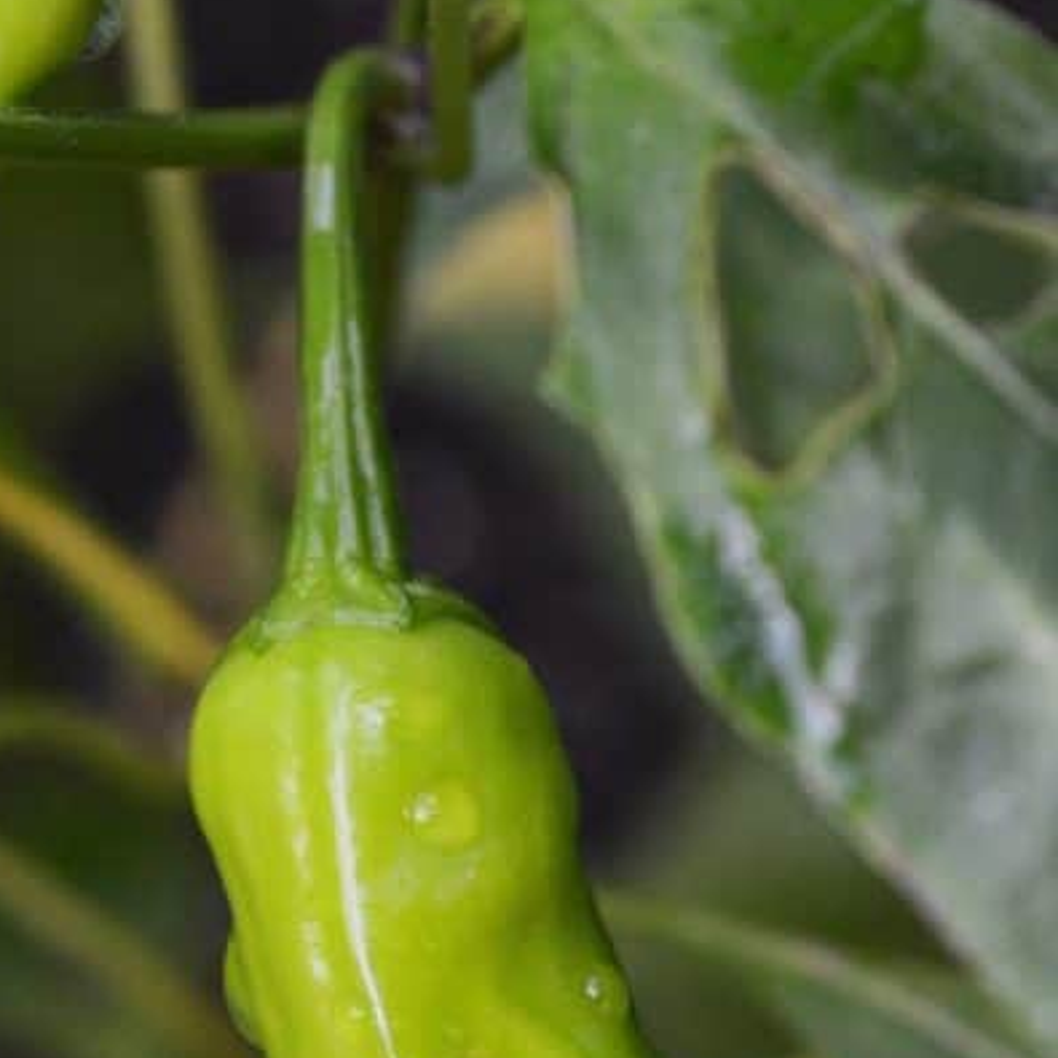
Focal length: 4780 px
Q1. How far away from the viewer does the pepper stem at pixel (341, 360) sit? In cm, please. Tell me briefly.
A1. Depth: 28.9cm.

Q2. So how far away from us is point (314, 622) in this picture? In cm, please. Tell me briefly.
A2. Somewhere near 28.8cm.

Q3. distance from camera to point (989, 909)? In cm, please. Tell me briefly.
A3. Maybe 26.9cm.

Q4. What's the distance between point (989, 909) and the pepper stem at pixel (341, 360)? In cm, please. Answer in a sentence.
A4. They're about 5.1cm apart.

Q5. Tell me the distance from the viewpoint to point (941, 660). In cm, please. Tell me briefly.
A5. Depth: 27.3cm.

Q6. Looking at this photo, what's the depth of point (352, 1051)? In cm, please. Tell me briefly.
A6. 28.3cm.

